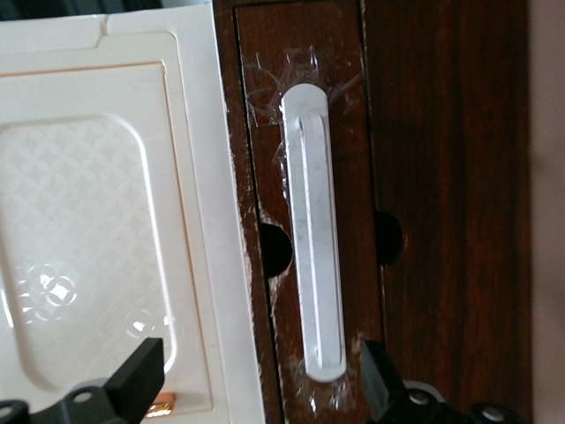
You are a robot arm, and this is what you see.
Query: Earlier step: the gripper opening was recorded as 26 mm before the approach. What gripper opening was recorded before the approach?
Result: The recorded gripper opening was 26 mm.
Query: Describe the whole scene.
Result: A dark wood-grain piece of furniture with round finger holes fills the middle and right of the view, and a long white handle is attached to one of its panels with clear tape. On the left is a glossy cream panel with a raised border and a patterned centre. Two black gripper fingers reach in from the bottom.
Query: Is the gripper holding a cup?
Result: No, there is no cup.
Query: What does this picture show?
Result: A white handle is fixed with clear tape to a dark brown wooden panel, next to a cream panelled surface, with black gripper fingers at the bottom edge.
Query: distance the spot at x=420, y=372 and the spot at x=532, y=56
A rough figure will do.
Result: around 9 inches
